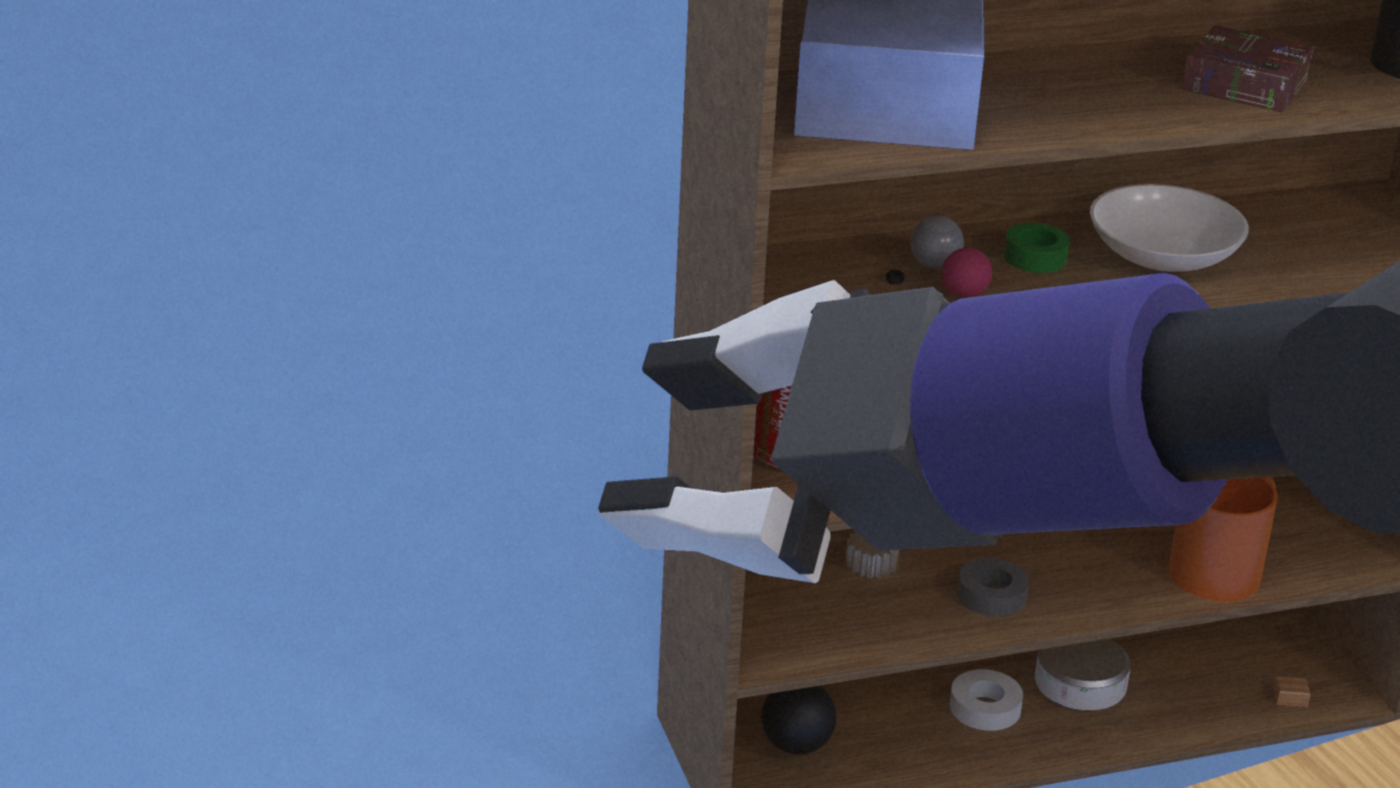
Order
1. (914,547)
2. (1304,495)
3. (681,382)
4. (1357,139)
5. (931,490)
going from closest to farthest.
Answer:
(931,490) → (914,547) → (681,382) → (1357,139) → (1304,495)

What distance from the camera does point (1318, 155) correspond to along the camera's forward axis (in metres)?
2.13

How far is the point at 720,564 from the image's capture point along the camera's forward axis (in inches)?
77.54

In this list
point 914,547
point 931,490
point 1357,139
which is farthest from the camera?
point 1357,139

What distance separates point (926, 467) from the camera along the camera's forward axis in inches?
25.70

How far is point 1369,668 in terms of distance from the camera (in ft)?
7.53

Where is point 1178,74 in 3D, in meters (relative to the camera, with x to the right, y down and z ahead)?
(0.382, -0.255, 1.952)

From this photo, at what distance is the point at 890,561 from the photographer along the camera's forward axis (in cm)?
213.8

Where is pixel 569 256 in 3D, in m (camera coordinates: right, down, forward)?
(-0.159, -0.167, 2.975)

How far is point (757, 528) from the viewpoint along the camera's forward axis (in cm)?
68.6

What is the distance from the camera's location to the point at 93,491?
8.193 ft

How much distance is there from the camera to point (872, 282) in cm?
195.7

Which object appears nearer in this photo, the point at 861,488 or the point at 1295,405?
the point at 1295,405

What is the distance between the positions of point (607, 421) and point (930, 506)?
1.99m

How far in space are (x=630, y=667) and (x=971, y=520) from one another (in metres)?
1.65

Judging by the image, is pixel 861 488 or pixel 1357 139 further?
pixel 1357 139

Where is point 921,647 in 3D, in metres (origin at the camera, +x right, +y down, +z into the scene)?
(0.186, 0.213, 2.060)

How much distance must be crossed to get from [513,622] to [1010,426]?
1.74m

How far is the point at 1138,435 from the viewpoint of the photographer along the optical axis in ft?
2.02

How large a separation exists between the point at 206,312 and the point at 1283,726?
1309 millimetres

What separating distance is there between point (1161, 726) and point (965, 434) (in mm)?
1653

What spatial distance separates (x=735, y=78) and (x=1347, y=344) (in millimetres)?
1235
